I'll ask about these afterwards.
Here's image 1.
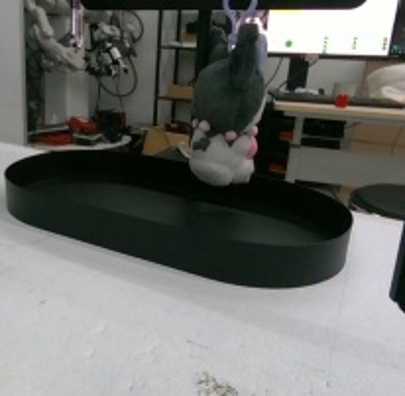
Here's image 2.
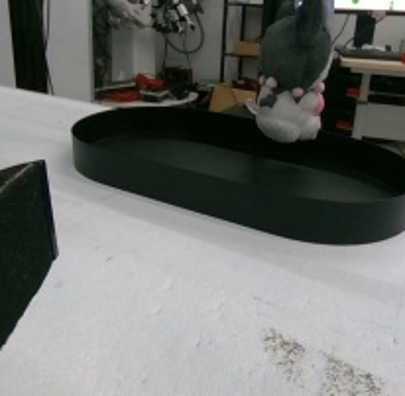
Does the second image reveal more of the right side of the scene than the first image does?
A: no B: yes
A: no
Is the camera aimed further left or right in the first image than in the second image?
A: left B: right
B: right
